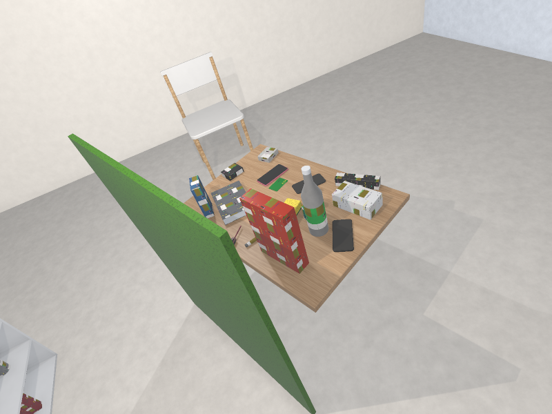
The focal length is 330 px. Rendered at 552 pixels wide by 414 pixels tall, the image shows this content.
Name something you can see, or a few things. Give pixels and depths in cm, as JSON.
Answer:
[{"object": "bottle", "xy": [313, 205], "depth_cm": 115.2}, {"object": "box", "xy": [275, 229], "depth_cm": 105.4}]

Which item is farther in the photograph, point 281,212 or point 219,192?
point 219,192

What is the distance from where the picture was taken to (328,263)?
1165 mm

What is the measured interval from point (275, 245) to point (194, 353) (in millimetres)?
948

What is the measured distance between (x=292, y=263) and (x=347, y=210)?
1.120 feet

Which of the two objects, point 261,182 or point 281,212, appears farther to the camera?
point 261,182

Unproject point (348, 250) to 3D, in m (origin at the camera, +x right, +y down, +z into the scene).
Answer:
(0.258, 0.153, 1.176)

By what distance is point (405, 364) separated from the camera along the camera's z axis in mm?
1446

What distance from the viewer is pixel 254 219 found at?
1.121 m

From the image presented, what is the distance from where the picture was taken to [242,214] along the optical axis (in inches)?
56.69

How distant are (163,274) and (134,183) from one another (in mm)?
1437

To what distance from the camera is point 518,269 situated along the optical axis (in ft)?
5.364

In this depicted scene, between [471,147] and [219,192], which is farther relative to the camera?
[471,147]

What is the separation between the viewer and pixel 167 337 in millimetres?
1817

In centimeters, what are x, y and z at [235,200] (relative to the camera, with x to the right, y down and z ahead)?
(-18.1, -2.9, 148.4)

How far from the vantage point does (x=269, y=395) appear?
1.483 m

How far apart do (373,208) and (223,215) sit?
623mm

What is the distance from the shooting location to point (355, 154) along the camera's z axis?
8.567 feet
